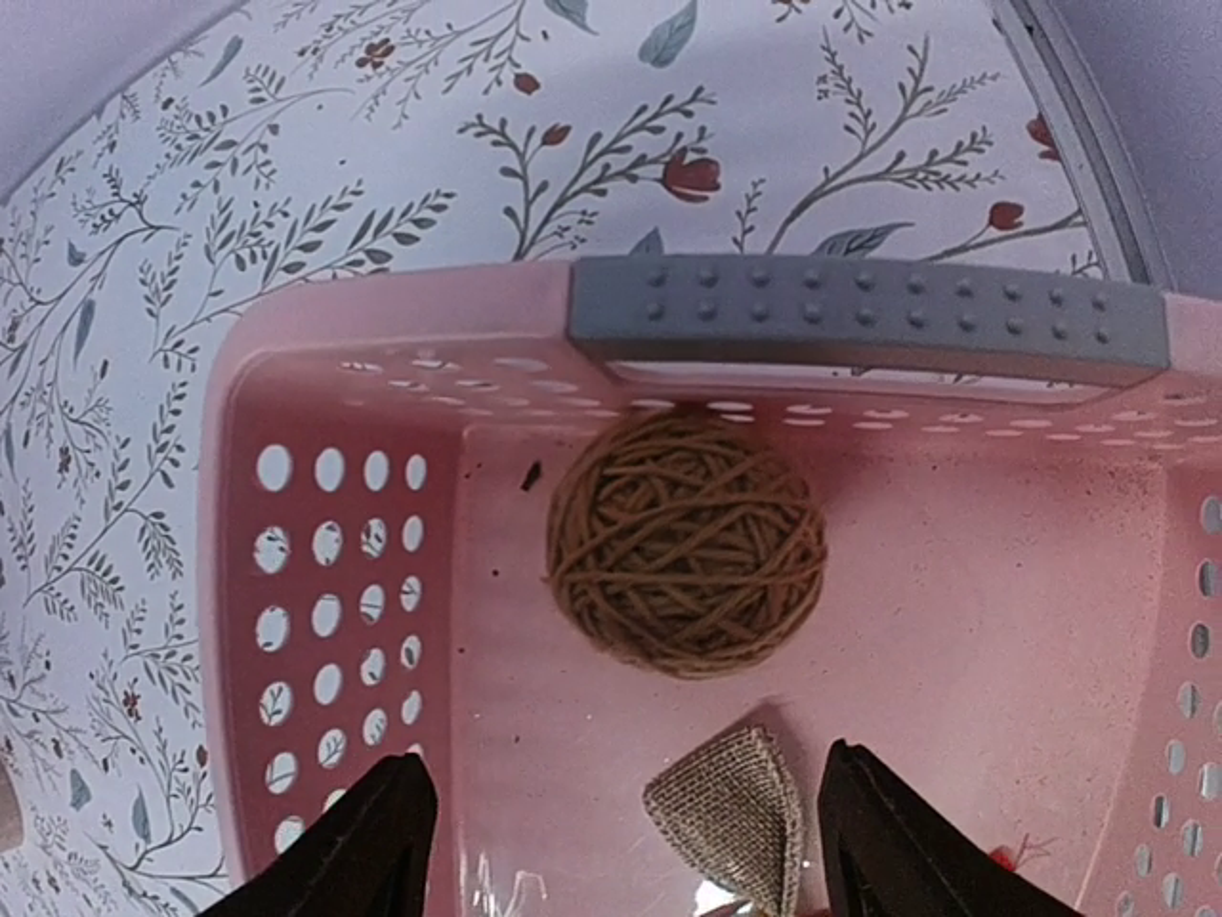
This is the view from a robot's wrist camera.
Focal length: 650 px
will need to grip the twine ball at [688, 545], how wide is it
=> Edge to edge, the twine ball at [688, 545] spans 0.050 meters.
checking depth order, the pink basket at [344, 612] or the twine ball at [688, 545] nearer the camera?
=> When the pink basket at [344, 612] and the twine ball at [688, 545] are compared by distance to the camera, the closer is the twine ball.
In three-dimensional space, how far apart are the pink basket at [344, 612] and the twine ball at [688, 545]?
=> The actual distance between the pink basket at [344, 612] and the twine ball at [688, 545] is close to 0.074 meters.
